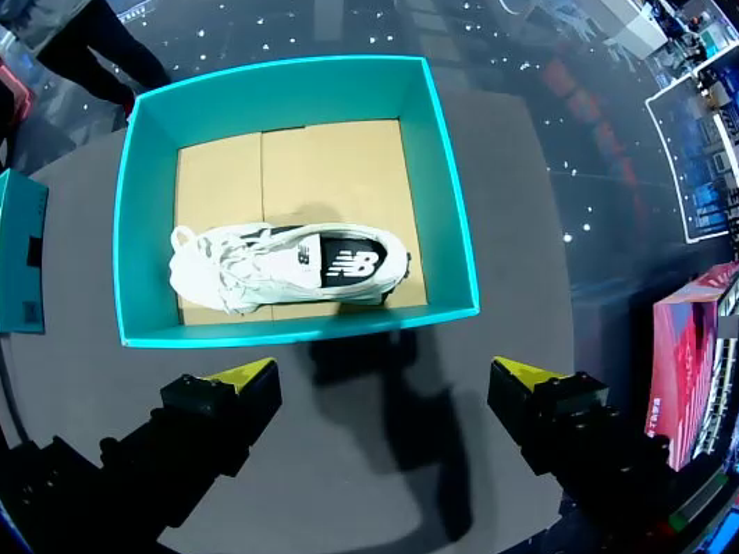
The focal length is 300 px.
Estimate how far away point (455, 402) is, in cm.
39.3
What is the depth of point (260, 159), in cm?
38.3
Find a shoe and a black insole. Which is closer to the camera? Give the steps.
Shoe: at (234, 267), depth ~ 28.7 cm
Black insole: at (352, 260), depth ~ 33.9 cm
Comparison: 28.7 < 33.9
Closer: shoe
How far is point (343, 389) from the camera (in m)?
0.369
